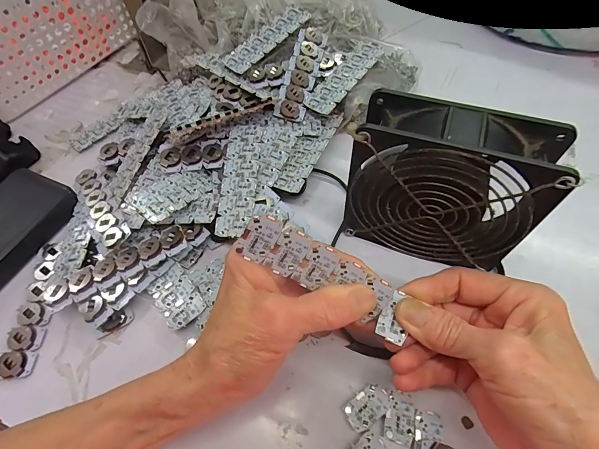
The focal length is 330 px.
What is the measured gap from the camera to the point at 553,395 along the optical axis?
0.14 m

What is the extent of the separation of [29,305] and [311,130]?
275 millimetres

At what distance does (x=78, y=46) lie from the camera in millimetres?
426

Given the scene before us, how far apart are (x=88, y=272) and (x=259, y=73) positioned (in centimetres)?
23.6

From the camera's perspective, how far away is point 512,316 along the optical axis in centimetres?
17.2

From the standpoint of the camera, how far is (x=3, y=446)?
0.17m

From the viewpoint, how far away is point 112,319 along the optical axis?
24.6 centimetres

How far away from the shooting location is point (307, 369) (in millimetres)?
230

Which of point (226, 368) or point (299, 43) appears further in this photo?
point (299, 43)

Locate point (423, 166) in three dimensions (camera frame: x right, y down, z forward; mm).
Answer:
(72, -34, 193)

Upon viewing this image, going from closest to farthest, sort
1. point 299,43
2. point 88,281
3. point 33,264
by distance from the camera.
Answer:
point 88,281 < point 33,264 < point 299,43

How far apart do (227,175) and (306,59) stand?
14.8 cm

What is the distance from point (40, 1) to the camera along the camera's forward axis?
367 millimetres

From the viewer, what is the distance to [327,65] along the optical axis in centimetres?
34.0

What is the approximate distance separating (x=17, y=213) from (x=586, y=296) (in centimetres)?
46.8

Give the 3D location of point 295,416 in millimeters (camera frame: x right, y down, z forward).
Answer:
(-3, 124, 214)

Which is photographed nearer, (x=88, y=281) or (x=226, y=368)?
(x=226, y=368)

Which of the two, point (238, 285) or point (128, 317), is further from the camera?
point (128, 317)

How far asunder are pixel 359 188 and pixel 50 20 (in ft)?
1.38

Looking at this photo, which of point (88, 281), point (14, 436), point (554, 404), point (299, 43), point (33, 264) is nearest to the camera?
point (554, 404)

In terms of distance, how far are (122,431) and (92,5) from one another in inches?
19.03

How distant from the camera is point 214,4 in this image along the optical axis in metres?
0.38

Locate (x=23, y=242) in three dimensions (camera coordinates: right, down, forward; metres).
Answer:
(-0.230, 0.015, 0.277)
